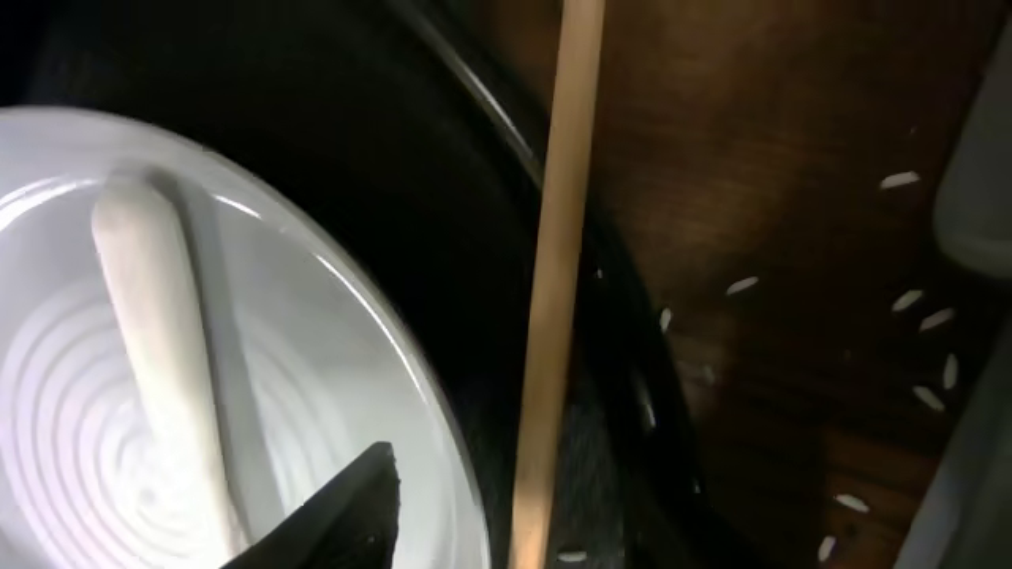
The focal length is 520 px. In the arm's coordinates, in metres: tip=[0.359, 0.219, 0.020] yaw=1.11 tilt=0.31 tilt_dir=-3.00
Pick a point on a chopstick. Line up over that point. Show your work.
Chopstick: pixel (554, 267)
Spot straight below the gripper: (510, 443)
Offset right in the image ≈ 0.008 m
Offset up in the image ≈ 0.036 m
Image right, in the arm's axes = (cos(yaw), sin(yaw)) = (cos(1.11), sin(1.11)) = (0.445, 0.896)
Image up, in the arm's axes = (-sin(yaw), cos(yaw)) = (-0.896, 0.445)
Move = offset right × image right + offset up × image up = 0.008 × (0.445, 0.896) + 0.036 × (-0.896, 0.445) = (-0.029, 0.023) m
New position = tip + move = (0.359, 0.219) + (-0.029, 0.023) = (0.330, 0.242) m
Distance to move = √((-0.029)² + 0.023²) = 0.037 m
Lined up before moving (within 0.02 m)? 0.037 ≥ 0.02, so no
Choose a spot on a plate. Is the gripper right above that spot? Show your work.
Plate: pixel (95, 411)
Spot straight below the gripper: (510, 443)
Offset right in the image ≈ -0.123 m
Offset up in the image ≈ -0.011 m (measured in the arm's xy plane; from this camera angle, the point appears above the landing spot)
Image right, in the arm's axes = (cos(yaw), sin(yaw)) = (cos(1.11), sin(1.11)) = (0.445, 0.896)
Image up, in the arm's axes = (-sin(yaw), cos(yaw)) = (-0.896, 0.445)
Move = offset right × image right + offset up × image up = -0.123 × (0.445, 0.896) + (-0.011) × (-0.896, 0.445) = (-0.045, -0.115) m
New position = tip + move = (0.359, 0.219) + (-0.045, -0.115) = (0.314, 0.104) m
Distance to move = √((-0.045)² + (-0.115)²) = 0.123 m
Lined up (within 0.02 m)? 0.123 ≥ 0.02, so no
